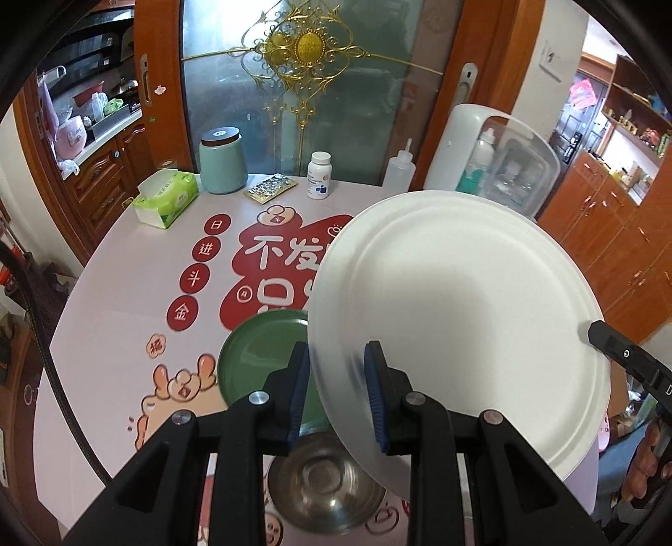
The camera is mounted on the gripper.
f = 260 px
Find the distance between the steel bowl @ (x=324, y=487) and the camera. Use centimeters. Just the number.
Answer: 22
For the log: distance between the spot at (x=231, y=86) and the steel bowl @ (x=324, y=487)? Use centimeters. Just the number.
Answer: 75
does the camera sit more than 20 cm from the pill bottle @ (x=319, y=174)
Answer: Yes
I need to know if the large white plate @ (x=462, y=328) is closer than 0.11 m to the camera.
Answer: No
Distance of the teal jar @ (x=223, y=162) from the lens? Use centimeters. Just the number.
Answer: 47
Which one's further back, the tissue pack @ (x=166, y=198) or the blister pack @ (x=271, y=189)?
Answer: blister pack
